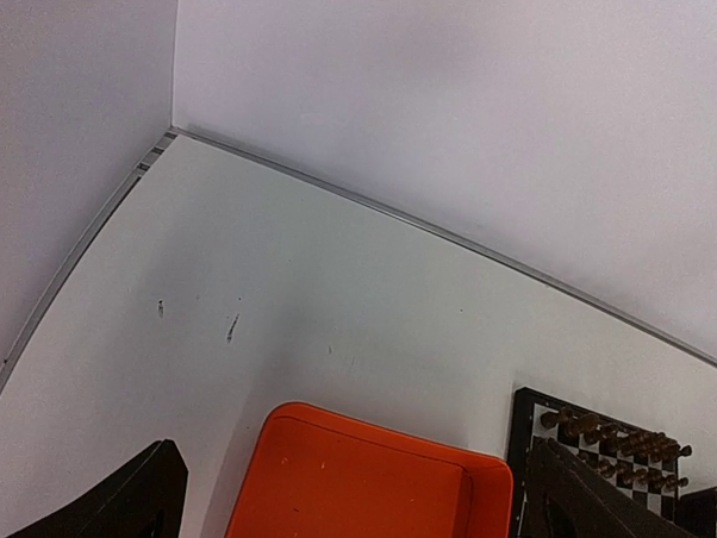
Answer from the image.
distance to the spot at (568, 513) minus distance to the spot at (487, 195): -0.357m
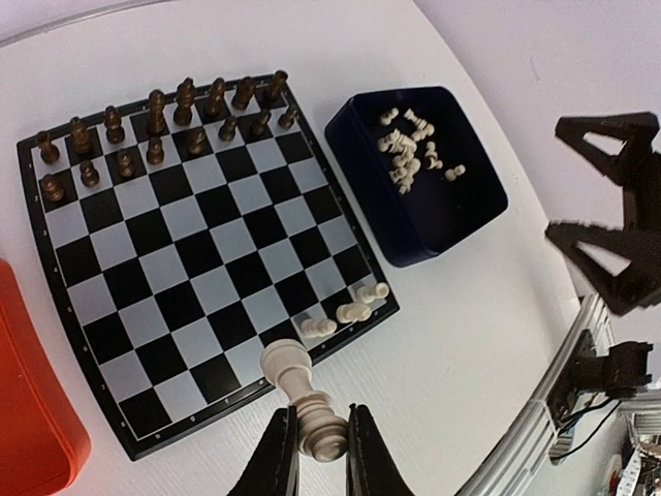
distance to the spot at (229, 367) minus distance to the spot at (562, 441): -0.159m
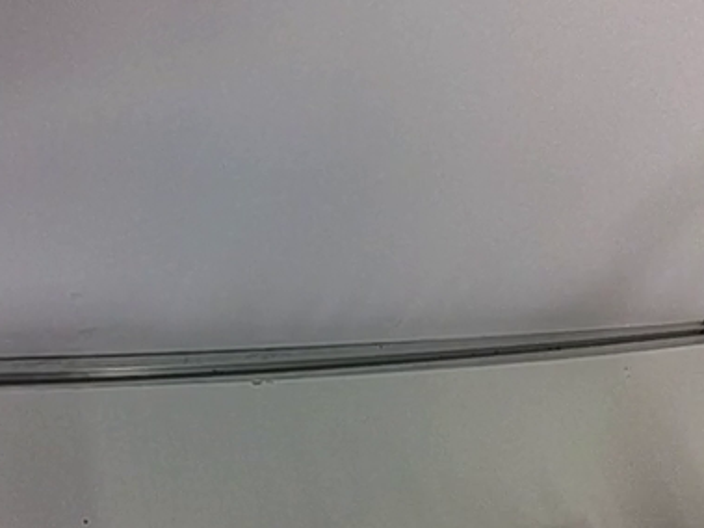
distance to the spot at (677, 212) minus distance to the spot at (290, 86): 0.212m
